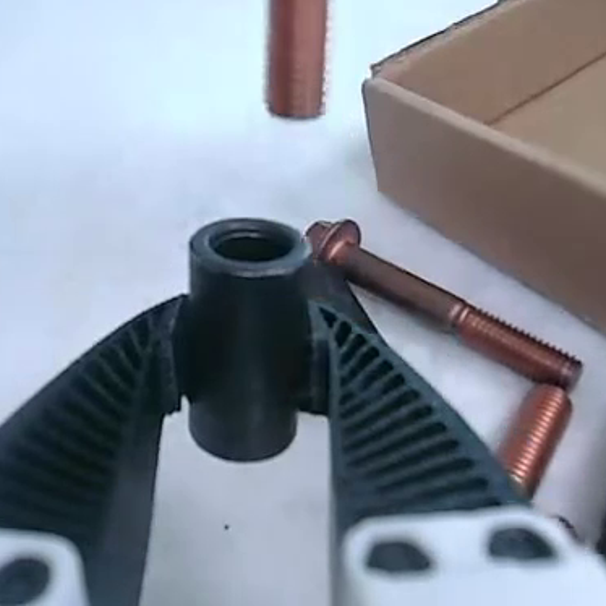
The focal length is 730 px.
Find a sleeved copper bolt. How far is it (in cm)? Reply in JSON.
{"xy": [486, 334], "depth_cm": 16.8}
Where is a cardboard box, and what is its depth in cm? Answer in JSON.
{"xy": [566, 132], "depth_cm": 24.1}
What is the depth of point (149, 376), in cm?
10.6
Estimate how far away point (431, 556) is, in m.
0.074
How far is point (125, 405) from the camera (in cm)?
9.9
